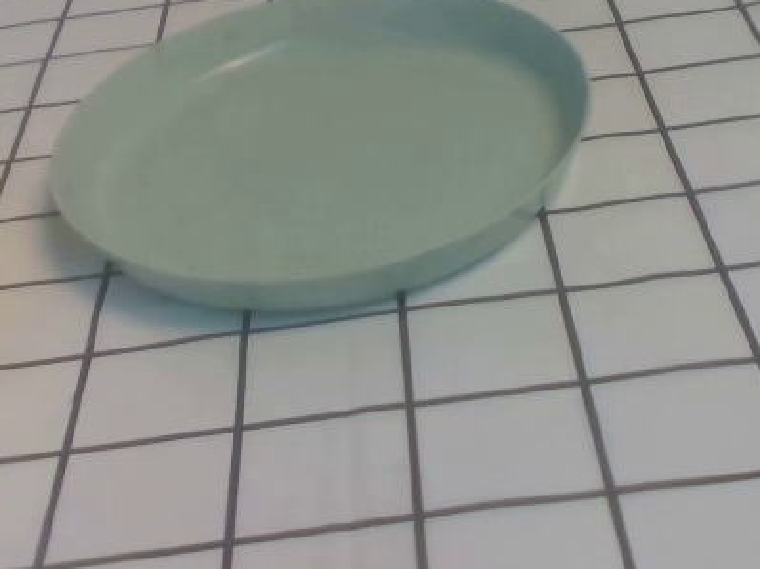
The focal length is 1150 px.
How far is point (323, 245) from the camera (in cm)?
37.6
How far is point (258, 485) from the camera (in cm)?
30.8
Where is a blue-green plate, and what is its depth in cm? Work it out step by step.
Position in the image: (317, 149)
Edge pixels: (51, 186), (585, 115)
Size in pixels = sqrt((585 - 51)^2 + (186 - 115)^2) = 539 px
Real size: about 18.3 cm
Depth = focal length * real size / size in pixels = 1150 * 18.3 / 539 = 39.0 cm
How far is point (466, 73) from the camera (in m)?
0.444
